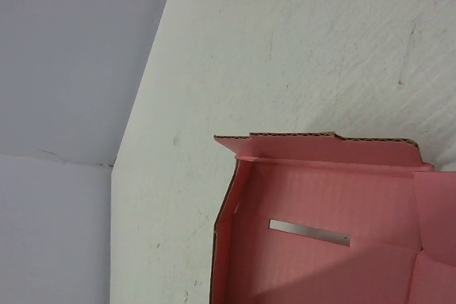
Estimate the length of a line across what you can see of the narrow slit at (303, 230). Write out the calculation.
True size ≈ 3.7 cm
Opposite edges: (269, 223), (350, 241)
Size in the image = √((350 − 269)² + (241 − 223)²) = 83 px
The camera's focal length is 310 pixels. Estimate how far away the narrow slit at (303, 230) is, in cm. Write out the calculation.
Depth = focal length × true size ÷ size in the image = 310 × 3.7 ÷ 83 = 13.8 cm
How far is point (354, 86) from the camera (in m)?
0.124
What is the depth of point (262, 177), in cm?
14.6
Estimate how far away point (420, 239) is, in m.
0.097
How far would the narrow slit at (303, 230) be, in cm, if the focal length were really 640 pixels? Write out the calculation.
Depth = focal length × true size ÷ size in the image = 640 × 3.7 ÷ 83 = 28.5 cm
